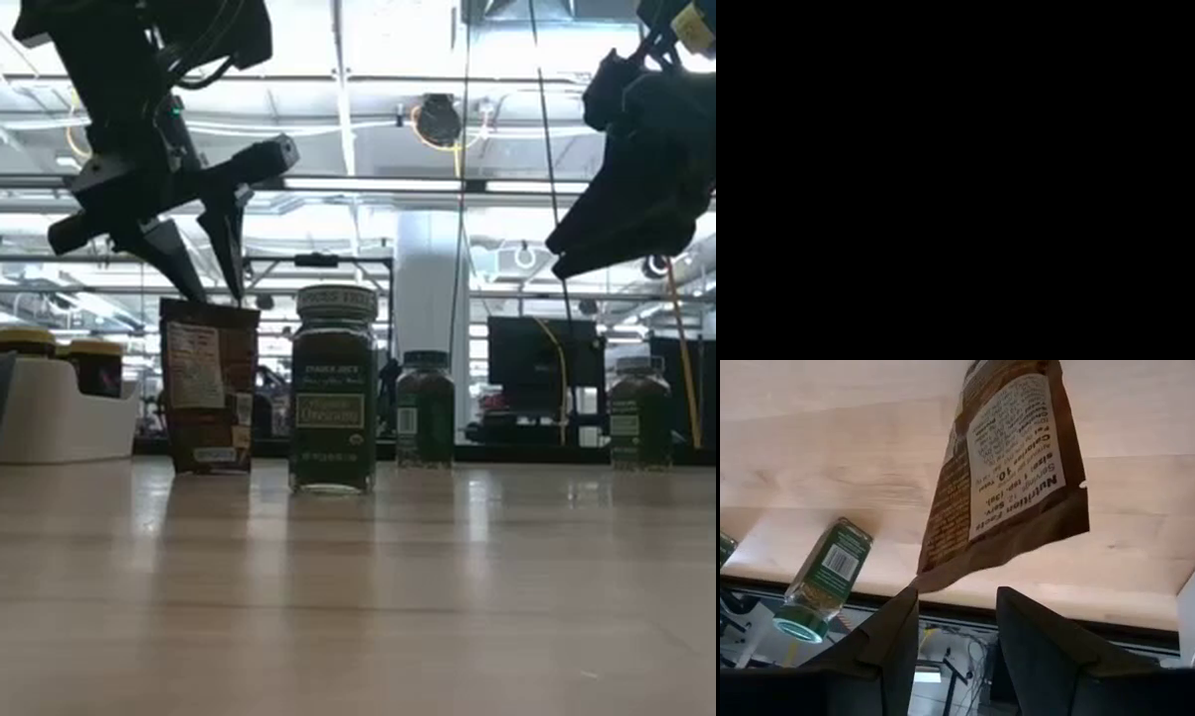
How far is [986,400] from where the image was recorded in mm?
136

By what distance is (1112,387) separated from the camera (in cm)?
16.4

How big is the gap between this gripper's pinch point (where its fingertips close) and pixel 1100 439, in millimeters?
133

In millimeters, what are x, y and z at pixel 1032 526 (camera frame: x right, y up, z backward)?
(21, 3, -91)

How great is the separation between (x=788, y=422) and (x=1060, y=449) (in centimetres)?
20.7

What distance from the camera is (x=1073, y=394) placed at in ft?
0.557

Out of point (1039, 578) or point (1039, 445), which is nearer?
point (1039, 445)

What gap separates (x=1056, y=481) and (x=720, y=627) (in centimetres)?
484.3

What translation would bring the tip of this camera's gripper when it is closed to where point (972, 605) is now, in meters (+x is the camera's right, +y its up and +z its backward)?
(0.015, -0.059, -0.266)

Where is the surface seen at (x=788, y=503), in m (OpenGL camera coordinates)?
(-0.165, 0.033, -0.300)

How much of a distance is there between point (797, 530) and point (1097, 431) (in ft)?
0.977

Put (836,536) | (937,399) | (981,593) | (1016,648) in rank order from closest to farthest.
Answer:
(1016,648), (937,399), (836,536), (981,593)

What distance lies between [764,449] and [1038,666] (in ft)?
0.869

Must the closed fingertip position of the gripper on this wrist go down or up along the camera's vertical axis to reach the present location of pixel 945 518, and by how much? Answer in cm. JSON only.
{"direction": "up", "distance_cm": 2.8}

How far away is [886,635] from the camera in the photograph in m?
0.066

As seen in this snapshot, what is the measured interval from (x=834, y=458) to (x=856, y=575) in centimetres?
10.7

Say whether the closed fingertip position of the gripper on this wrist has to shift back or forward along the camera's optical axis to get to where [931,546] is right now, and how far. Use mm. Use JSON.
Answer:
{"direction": "forward", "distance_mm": 19}

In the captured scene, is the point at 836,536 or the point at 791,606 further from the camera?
the point at 836,536

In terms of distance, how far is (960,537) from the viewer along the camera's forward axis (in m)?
0.117

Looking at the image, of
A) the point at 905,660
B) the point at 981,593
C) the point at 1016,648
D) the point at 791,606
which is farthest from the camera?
the point at 981,593

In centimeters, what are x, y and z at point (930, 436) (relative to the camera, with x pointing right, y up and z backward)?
(-1.8, 6.6, -20.7)

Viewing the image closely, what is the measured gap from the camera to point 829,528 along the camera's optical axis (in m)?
0.302

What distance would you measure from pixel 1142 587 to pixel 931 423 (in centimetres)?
22.2

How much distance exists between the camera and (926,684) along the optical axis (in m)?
3.493

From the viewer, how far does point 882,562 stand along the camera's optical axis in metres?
0.344

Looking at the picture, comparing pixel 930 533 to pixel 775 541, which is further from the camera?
pixel 775 541

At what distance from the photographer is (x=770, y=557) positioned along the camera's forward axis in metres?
0.398
